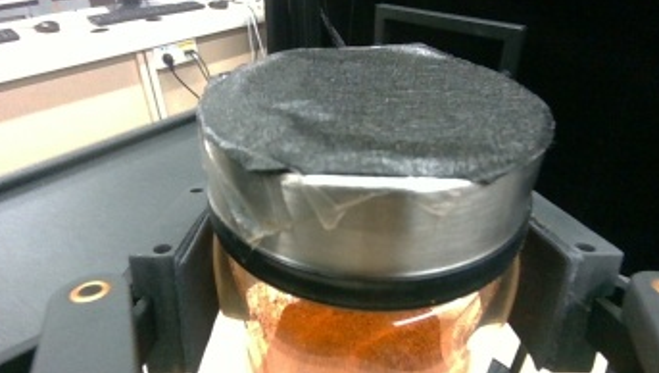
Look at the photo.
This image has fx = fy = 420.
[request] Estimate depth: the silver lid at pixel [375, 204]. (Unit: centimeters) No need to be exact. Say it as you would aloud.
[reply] five centimetres
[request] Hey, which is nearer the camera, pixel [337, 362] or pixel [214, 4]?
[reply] pixel [337, 362]
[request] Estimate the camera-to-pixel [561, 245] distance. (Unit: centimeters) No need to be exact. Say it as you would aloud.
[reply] eight centimetres
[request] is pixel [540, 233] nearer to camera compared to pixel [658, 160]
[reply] yep
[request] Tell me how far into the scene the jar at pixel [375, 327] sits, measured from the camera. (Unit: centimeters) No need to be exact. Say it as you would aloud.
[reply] six centimetres
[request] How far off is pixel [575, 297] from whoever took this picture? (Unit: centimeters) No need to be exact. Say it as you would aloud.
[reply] eight centimetres
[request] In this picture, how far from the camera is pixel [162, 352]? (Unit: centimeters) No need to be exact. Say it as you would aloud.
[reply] eight centimetres
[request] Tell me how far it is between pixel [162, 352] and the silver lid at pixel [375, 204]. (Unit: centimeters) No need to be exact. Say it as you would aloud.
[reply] five centimetres
